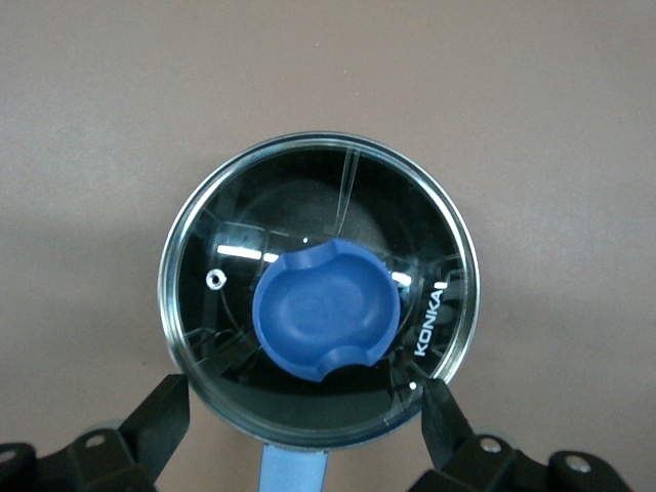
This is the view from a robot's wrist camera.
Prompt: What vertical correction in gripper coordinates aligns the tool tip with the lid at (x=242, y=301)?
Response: The gripper's vertical error to the lid at (x=242, y=301), expressed in its own frame, is 2.6 centimetres up.

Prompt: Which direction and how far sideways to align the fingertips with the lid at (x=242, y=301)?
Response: 4.2 centimetres left to line up with the lid at (x=242, y=301).

